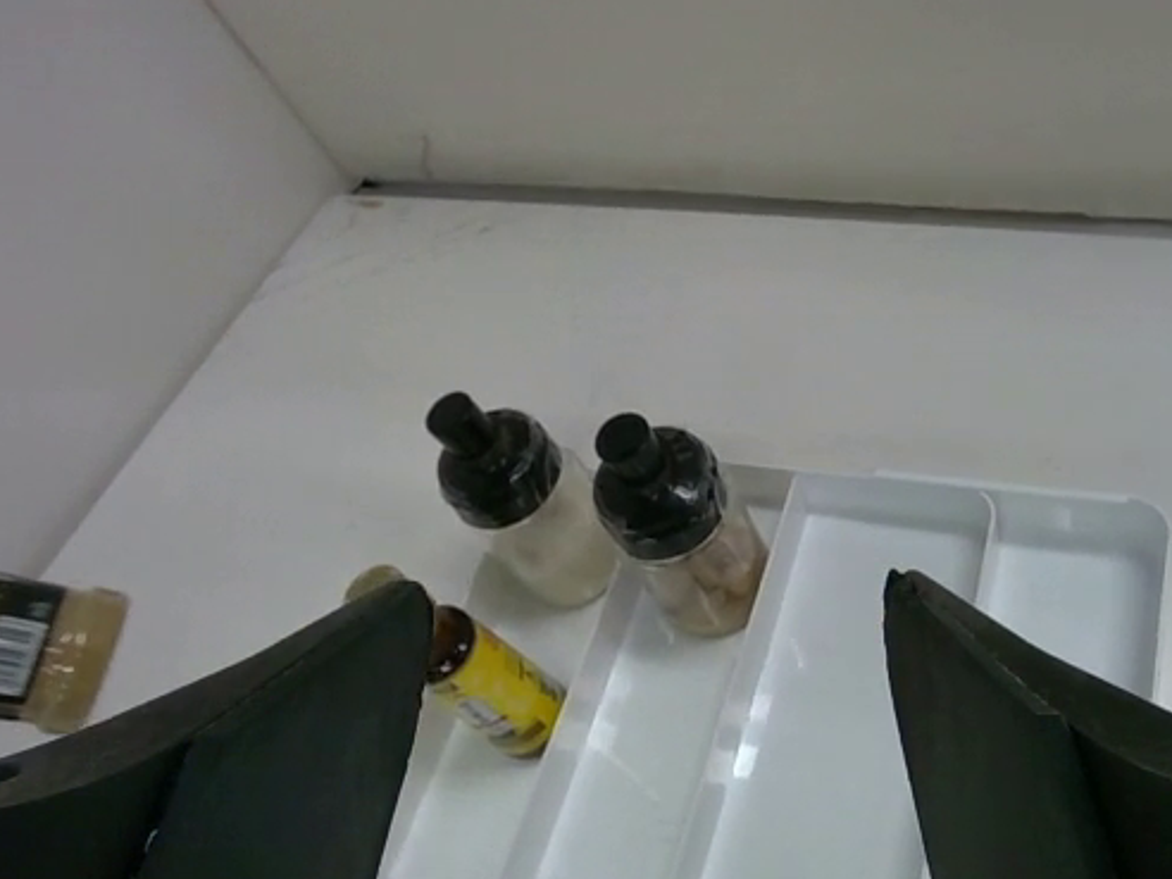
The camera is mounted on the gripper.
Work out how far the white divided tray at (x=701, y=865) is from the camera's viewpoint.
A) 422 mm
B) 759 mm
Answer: A
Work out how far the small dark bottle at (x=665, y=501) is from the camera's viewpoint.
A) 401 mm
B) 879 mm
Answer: A
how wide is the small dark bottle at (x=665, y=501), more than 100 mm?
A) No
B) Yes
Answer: A
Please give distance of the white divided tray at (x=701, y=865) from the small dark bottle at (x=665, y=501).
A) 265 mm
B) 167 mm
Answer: B
